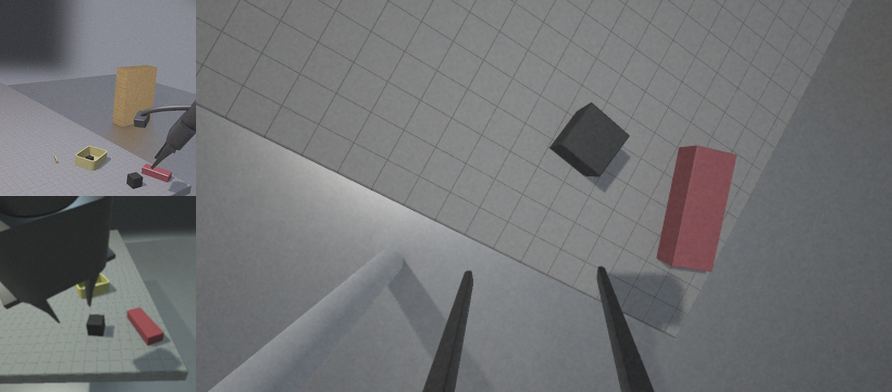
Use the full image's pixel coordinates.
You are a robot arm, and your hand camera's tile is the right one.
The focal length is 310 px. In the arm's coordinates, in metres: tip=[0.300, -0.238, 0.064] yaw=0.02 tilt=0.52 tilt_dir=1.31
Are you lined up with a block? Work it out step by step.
Block: pixel (590, 140)
Where the gripper would land: (509, 223)
Gap right in the image ≈ 0.050 m
Gap up in the image ≈ 0.057 m
Image right, in the arm's axes = (cos(yaw), sin(yaw)) = (cos(0.02), sin(0.02)) = (1.000, 0.020)
Image up, in the arm's axes = (-sin(yaw), cos(yaw)) = (-0.020, 1.000)
Move = gap right · image right + gap up · image up = 0.050 · (1.000, 0.020) + 0.057 · (-0.020, 1.000) = (0.049, 0.058) m
Target = tip + move = (0.300, -0.238) + (0.049, 0.058) = (0.349, -0.180) m
Distance to move = √(0.049² + 0.058²) = 0.076 m
Lined up (within 0.02 m)? 0.076 ≥ 0.02, so no
